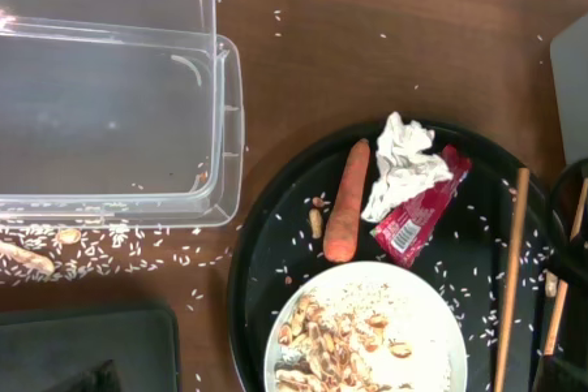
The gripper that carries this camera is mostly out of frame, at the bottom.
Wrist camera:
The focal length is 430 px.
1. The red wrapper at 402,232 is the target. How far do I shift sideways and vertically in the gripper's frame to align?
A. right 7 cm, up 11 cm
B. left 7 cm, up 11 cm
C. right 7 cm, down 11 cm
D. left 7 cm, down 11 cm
C
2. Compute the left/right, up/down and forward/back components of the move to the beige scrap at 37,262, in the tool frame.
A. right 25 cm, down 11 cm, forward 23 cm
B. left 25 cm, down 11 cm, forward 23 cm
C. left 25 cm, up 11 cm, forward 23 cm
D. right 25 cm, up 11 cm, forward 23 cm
B
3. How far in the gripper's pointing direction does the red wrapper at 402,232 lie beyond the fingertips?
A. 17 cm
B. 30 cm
B
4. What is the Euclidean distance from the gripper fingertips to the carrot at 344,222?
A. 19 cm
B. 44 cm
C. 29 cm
C
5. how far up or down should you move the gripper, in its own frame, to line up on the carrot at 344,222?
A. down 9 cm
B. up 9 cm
A
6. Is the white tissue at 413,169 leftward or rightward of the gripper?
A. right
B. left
A
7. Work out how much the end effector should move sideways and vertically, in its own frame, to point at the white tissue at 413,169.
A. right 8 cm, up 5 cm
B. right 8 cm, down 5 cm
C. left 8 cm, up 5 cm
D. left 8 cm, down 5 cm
B
